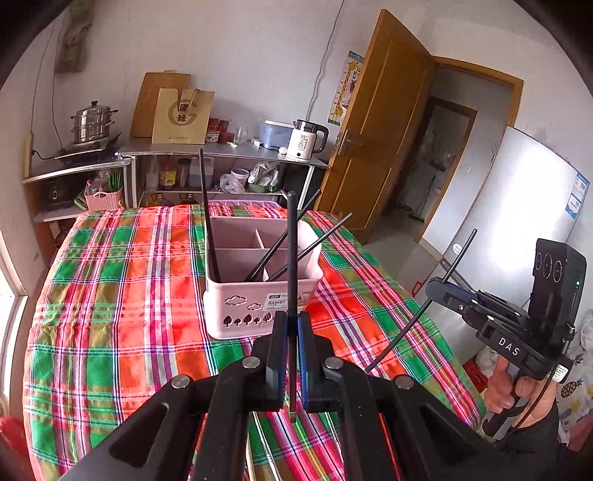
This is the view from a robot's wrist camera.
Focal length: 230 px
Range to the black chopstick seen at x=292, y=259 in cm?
11.7 cm
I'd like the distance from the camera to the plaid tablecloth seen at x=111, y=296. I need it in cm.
27.6 cm
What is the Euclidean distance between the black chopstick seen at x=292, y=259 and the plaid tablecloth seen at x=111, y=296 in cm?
33.8 cm
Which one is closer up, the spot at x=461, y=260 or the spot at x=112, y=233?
the spot at x=112, y=233
